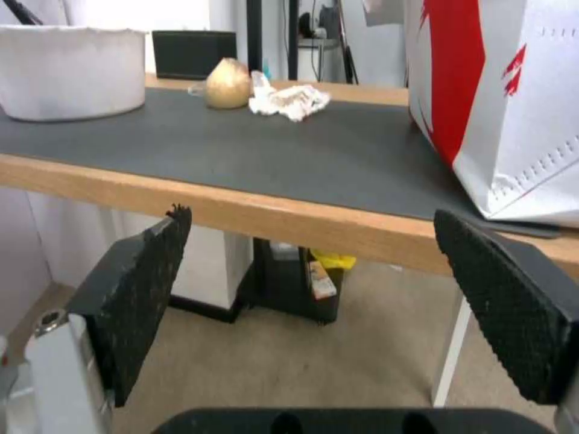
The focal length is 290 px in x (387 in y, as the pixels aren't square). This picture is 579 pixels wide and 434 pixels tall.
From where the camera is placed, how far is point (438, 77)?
25.5cm

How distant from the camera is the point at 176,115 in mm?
476

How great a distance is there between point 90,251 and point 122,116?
1.06m

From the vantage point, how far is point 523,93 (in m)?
0.19

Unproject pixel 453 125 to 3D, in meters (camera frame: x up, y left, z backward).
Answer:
(0.055, -0.135, -0.241)

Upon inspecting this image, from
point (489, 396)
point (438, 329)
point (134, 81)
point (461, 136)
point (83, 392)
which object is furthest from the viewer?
point (438, 329)

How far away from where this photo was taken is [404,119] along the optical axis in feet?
1.53

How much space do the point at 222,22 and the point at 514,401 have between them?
138.6cm

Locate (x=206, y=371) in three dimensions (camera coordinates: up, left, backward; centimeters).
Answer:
(-42.4, 30.0, -104.9)

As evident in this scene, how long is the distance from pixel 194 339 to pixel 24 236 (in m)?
0.81

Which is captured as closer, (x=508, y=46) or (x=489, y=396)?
(x=508, y=46)

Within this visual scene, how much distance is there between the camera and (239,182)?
26.8 centimetres

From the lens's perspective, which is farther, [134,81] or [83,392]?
[134,81]

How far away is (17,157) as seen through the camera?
328 mm

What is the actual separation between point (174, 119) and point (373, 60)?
277.2 cm

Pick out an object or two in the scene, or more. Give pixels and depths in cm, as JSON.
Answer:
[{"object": "crumpled tissue", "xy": [289, 99], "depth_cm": 48.5}, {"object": "bun", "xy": [227, 83], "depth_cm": 49.7}]

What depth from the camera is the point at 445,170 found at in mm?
291

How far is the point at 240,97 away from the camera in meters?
0.51
